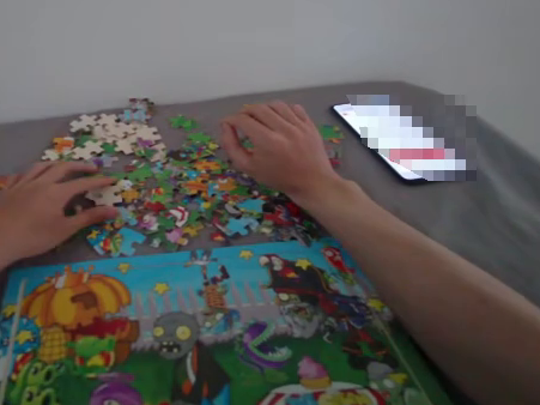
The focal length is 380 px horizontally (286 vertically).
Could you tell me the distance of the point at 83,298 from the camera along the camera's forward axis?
0.324 meters

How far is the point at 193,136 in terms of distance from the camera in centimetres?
45.6

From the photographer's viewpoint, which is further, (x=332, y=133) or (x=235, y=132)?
(x=332, y=133)

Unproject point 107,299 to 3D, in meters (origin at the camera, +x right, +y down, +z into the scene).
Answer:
(-0.130, 0.104, 0.327)

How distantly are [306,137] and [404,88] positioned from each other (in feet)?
0.796

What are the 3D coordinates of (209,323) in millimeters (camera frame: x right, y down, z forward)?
(-49, 117, 333)

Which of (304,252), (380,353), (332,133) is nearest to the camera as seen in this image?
(380,353)

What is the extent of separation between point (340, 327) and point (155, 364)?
13.8 centimetres

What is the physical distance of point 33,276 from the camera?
323 millimetres

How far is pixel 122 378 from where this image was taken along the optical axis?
29.8 centimetres

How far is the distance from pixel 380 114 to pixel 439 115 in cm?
6.8

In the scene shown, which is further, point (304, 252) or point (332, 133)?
point (332, 133)

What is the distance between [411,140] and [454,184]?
99 millimetres

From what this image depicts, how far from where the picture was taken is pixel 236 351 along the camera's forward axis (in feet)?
1.073

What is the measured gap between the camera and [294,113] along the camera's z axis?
37.3cm

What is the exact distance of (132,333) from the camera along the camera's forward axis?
0.317 m

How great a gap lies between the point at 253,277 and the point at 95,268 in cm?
13.5

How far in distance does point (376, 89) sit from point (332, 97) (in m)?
0.056

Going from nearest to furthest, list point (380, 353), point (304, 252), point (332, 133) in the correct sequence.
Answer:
point (380, 353)
point (304, 252)
point (332, 133)

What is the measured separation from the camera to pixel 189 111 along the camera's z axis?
1.580ft

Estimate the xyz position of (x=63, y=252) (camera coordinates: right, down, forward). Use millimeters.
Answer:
(-183, 65, 344)

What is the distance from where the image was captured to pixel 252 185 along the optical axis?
0.418 metres
